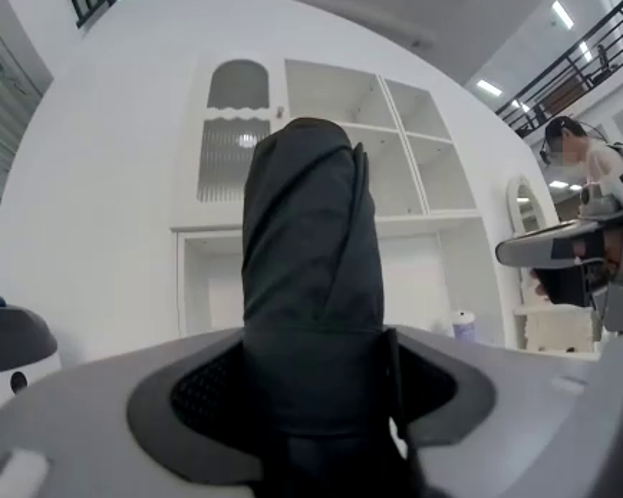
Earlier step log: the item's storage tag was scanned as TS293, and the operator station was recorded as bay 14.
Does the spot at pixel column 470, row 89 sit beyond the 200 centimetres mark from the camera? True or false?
True
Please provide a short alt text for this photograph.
A gripper's wide-angle view shows a dark folded item upright in front of a white shelving unit.
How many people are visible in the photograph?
One person is visible, at the right side.
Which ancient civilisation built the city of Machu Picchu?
The Inca civilisation
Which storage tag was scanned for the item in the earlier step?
The storage tag scanned was TS293.
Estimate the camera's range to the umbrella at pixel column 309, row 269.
9 centimetres
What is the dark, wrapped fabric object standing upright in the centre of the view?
A folded umbrella
